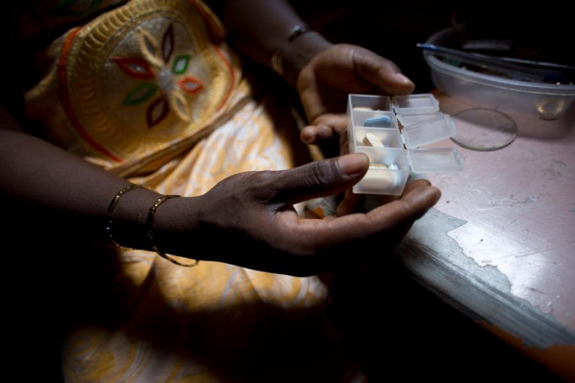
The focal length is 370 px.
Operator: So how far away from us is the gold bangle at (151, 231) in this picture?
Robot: approx. 0.24 m
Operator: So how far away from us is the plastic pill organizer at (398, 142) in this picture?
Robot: approx. 0.24 m
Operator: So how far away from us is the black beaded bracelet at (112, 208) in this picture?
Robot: approx. 0.24 m
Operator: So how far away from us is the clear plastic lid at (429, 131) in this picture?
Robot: approx. 0.25 m
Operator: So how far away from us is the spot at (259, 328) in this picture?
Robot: approx. 0.24 m
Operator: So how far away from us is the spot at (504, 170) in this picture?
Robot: approx. 0.26 m
